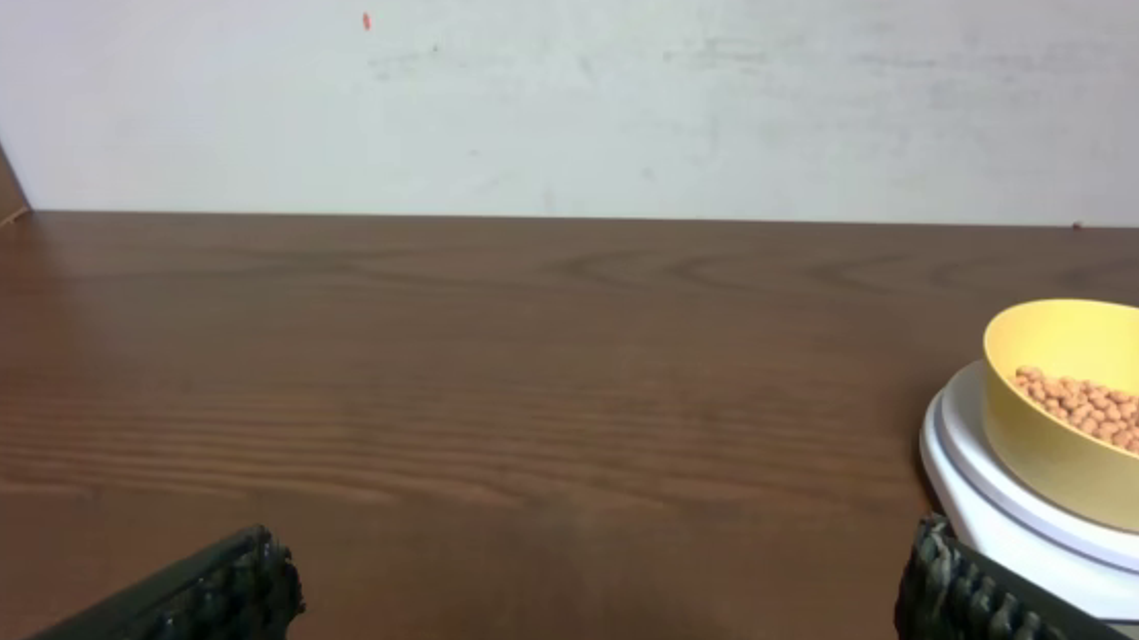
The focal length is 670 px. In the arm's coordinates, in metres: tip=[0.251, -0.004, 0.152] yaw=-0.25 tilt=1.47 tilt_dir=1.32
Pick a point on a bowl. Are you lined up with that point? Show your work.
Bowl: pixel (1119, 413)
Spot straight below the gripper: below the picture
Offset right in the picture ≈ 0.239 m
Offset up in the picture ≈ 0.179 m
Picture right, in the arm's axes = (cos(yaw), sin(yaw)) = (cos(-0.25), sin(-0.25)) = (0.969, -0.247)
Picture up, in the arm's axes = (-sin(yaw), cos(yaw)) = (0.247, 0.969)
Move = offset right × picture right + offset up × picture up = 0.239 × (0.969, -0.247) + 0.179 × (0.247, 0.969) = (0.276, 0.114) m
New position = tip + move = (0.251, -0.004) + (0.276, 0.114) = (0.527, 0.110) m
Distance to move = √(0.276² + 0.114²) = 0.299 m
Lined up (within 0.02 m)? 0.299 ≥ 0.02, so no
